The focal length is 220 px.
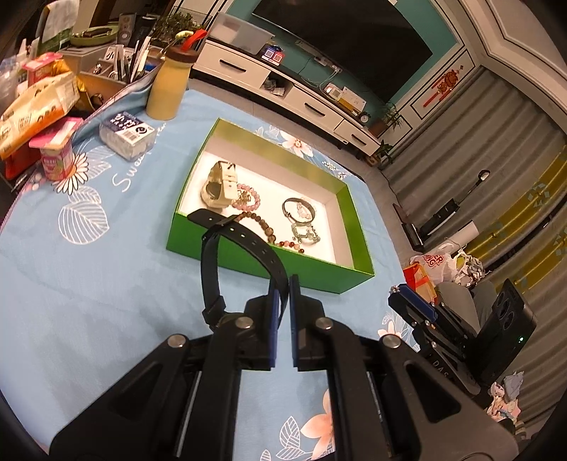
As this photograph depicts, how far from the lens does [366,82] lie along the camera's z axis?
1771mm

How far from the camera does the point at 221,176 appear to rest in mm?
259

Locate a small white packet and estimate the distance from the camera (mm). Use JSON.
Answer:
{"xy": [127, 132], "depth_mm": 233}

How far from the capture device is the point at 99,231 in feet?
0.59

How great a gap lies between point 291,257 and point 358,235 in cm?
16.4

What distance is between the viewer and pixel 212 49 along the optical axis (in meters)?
1.20

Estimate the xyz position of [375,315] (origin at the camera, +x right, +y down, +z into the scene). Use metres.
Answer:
(0.174, 0.173, 0.362)

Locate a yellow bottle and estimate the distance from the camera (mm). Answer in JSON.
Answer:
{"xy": [168, 83], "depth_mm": 282}

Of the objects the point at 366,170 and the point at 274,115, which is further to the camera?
the point at 366,170

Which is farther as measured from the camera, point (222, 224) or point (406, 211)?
point (406, 211)

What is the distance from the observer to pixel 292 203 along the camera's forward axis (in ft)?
1.33

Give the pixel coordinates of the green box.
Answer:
(255, 262)

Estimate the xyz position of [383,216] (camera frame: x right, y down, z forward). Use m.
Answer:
(0.935, -0.082, 1.891)

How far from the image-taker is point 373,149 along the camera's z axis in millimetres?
2224

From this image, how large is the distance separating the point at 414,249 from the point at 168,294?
7.383 feet

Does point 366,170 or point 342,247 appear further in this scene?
point 366,170

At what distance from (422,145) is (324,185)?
105.18 inches

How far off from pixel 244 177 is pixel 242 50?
62.68 inches

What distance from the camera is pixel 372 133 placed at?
7.280ft

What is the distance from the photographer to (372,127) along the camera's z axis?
2181mm

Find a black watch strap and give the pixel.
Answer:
[244,244]
